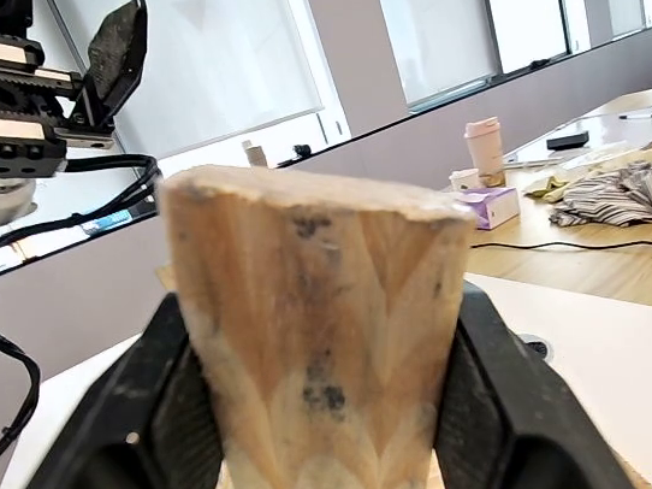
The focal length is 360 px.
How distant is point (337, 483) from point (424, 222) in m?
0.052

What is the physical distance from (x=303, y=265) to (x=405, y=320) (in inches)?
0.74

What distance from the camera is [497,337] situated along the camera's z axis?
6.1 centimetres

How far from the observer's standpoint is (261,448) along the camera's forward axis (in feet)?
0.216

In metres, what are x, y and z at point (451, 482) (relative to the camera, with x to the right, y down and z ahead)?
(0.022, 0.042, 0.062)

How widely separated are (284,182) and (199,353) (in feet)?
0.105

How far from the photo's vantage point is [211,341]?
59 mm

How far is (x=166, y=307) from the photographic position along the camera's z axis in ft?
0.216

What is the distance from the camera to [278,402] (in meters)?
0.062

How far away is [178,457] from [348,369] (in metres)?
0.030

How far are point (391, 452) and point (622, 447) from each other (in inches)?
12.50

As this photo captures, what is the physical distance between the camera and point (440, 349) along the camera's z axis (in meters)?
0.062

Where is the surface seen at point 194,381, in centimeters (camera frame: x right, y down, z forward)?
(-2.2, 2.3, 5.9)

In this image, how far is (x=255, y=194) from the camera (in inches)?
2.13

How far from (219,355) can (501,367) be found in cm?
4.5

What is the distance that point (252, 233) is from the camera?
0.180 feet

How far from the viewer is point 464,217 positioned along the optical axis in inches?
2.21

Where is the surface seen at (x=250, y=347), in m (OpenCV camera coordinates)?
(-0.012, 0.017, 0.059)
